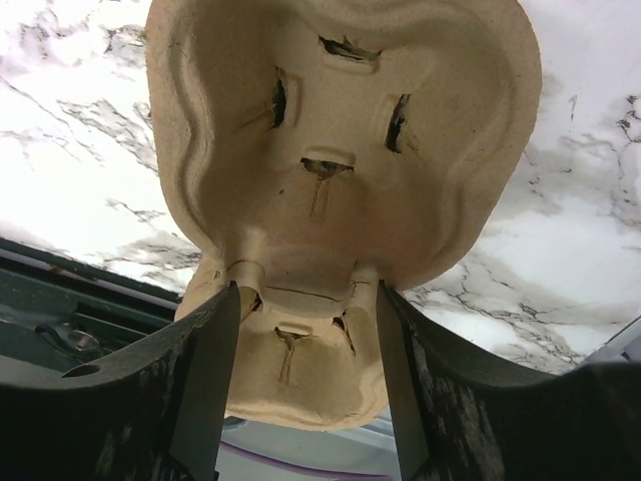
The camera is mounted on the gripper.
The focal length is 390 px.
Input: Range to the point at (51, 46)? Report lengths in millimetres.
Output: About 178 mm from the camera.
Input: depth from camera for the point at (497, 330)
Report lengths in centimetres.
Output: Approximately 24.6 cm.
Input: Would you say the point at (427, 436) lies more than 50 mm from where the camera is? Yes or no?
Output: yes
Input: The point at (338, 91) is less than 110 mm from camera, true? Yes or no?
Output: no
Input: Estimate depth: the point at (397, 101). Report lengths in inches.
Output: It's about 5.7 in away.
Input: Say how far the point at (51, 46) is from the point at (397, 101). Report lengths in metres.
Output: Somewhere around 0.160 m.
